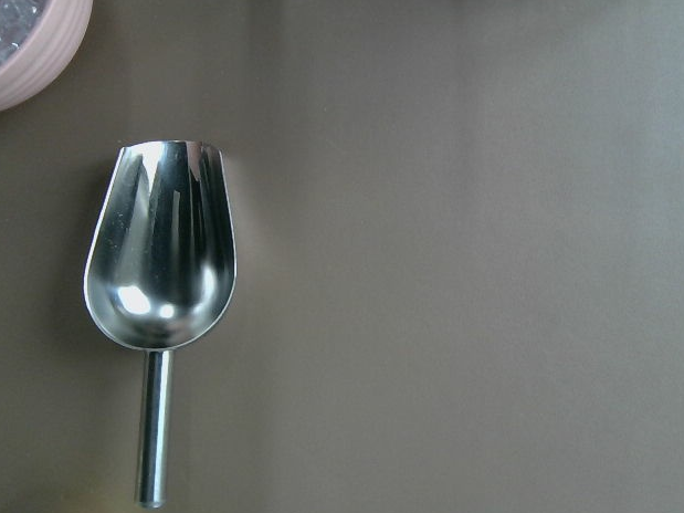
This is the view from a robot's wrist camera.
Operator: point 31,49 or the steel scoop @ 161,254 nearer to camera
A) point 31,49 B) the steel scoop @ 161,254
Robot: A
Operator: Checking: how far is point 368,51 from my camera right now?
A) 7 inches B) 15 inches
Robot: B
Operator: how far apart point 241,37 and the steel scoop @ 161,254
A) 7 inches B) 1 inch C) 15 inches D) 3 inches
Robot: A
Operator: From the camera, how far is point 195,178?
A) 14 inches B) 38 inches C) 64 inches D) 23 inches
Robot: A
